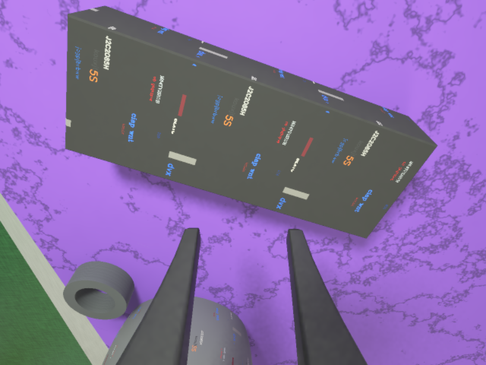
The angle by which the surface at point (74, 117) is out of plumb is 90°.
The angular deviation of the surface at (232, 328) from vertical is 10°.
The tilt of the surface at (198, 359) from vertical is 1°.
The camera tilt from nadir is 34°.
